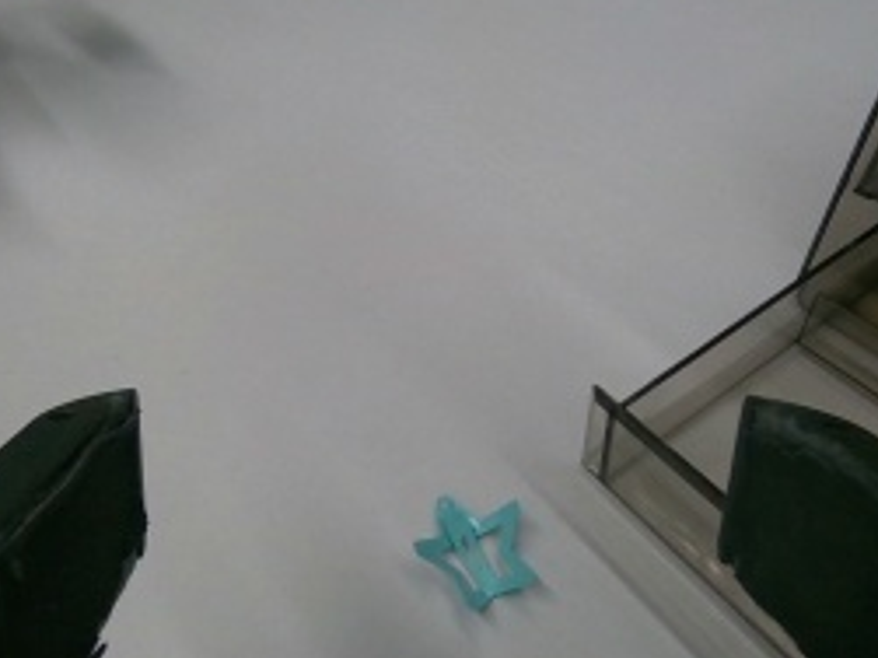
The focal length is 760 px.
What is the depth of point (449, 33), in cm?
31.5
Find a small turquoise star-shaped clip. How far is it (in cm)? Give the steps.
Location: (470, 551)
Opposite edges: (462, 507), (487, 605)
Span in the image = sqrt((487 - 462)^2 + (605 - 507)^2) = 101 px
Real span ≈ 2.3 cm
Distance from the camera = focal length * real span / span in the image = 760 * 2.3 / 101 = 17.3 cm
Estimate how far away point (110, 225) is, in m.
0.26
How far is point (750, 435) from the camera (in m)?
0.09
